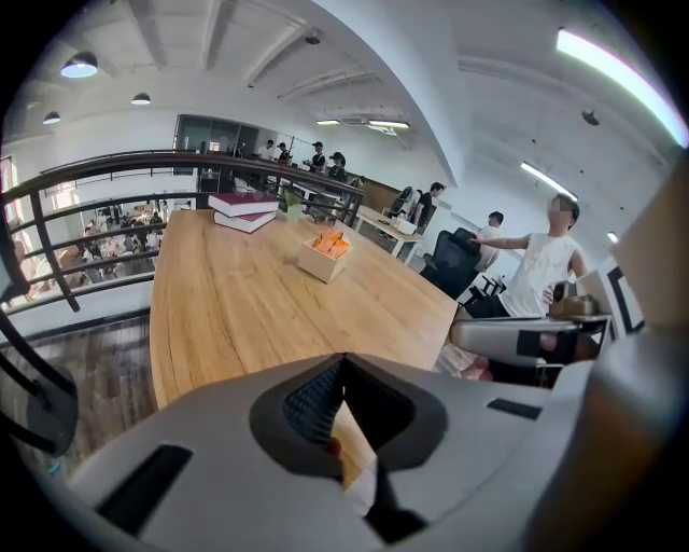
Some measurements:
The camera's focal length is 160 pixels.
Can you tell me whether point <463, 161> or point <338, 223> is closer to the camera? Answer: Depth-wise, of point <463, 161> and point <338, 223>, the nearer is point <338, 223>.
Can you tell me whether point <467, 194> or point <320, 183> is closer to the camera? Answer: Depth-wise, of point <467, 194> and point <320, 183>, the nearer is point <320, 183>.
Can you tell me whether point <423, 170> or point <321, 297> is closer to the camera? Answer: Depth-wise, of point <423, 170> and point <321, 297>, the nearer is point <321, 297>.
